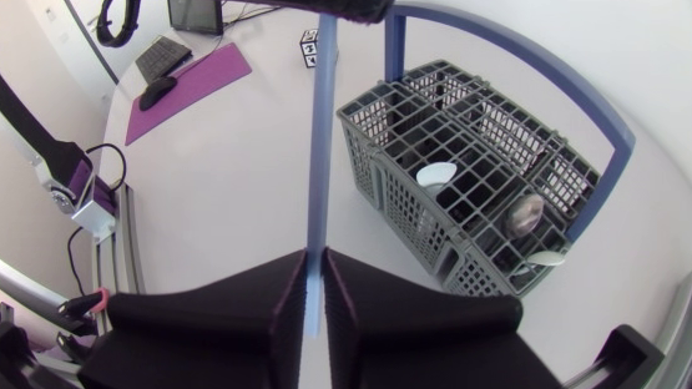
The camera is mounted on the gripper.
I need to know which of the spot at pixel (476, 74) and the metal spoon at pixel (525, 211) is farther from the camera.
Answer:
The spot at pixel (476, 74).
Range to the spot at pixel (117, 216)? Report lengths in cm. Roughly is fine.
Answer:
33 centimeters.
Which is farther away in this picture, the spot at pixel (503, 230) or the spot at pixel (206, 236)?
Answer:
The spot at pixel (206, 236).
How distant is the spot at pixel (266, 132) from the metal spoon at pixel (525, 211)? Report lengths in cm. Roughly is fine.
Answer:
39 centimeters.
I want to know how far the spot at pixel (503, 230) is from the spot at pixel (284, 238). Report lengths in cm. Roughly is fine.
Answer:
24 centimeters.
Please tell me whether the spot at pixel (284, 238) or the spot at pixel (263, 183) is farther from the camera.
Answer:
The spot at pixel (263, 183).
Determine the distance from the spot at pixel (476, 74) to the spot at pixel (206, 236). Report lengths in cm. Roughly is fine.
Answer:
52 centimeters.
